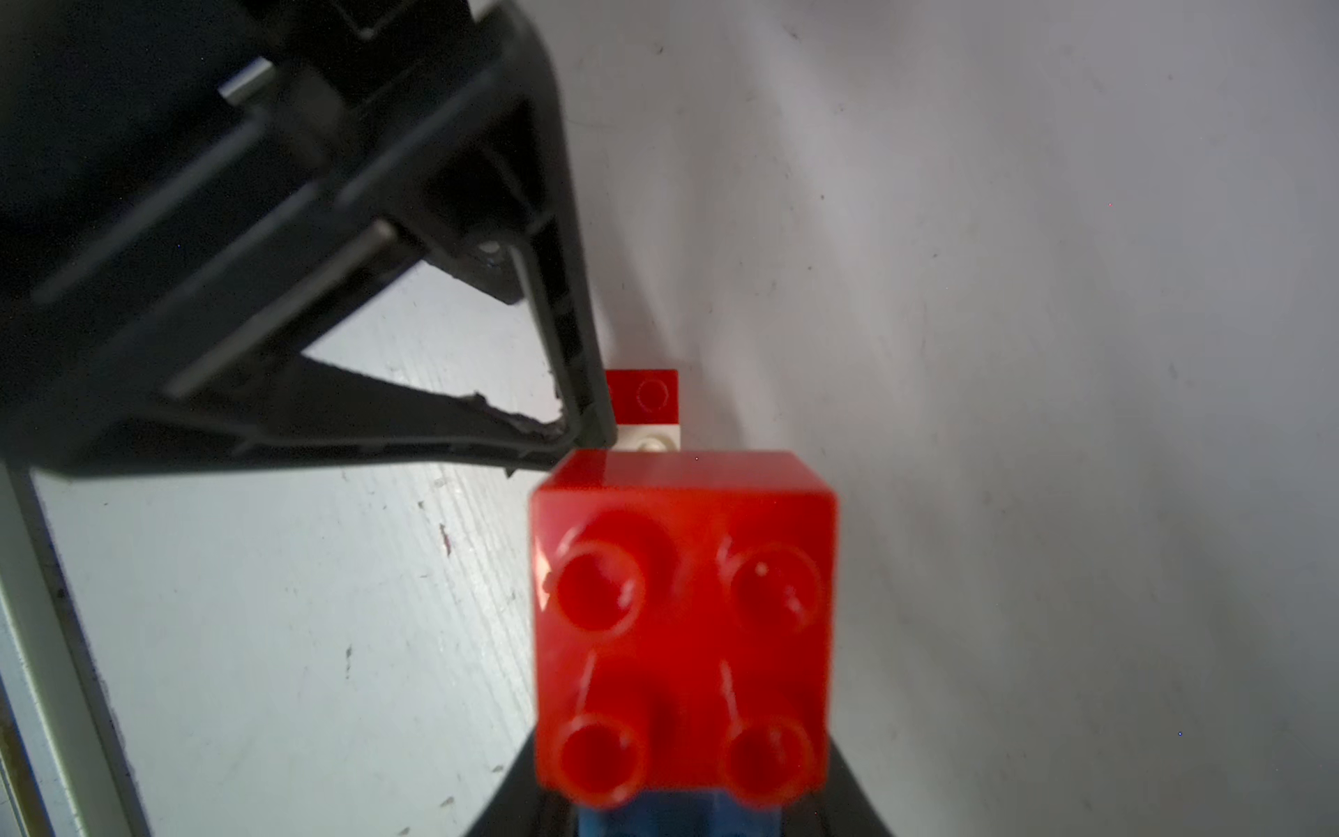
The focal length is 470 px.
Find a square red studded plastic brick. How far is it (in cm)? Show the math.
Location: (685, 547)
Endpoints: (535, 628), (831, 628)
Apparent size = 831 − 535 = 296 px
Physical size ≈ 3.6 cm
Depth = focal length × physical size ÷ apparent size = 470 × 3.6 ÷ 296 = 5.7 cm
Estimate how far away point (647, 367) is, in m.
0.156
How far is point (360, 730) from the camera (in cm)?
15.3
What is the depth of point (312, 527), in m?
0.154
